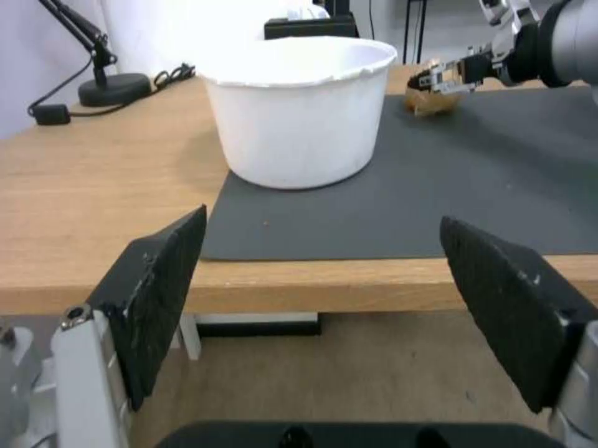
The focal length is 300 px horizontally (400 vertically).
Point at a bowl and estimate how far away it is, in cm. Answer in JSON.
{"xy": [299, 113], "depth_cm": 28.3}
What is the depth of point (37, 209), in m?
0.35
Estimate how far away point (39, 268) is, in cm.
27.8
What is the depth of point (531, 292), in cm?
8.0
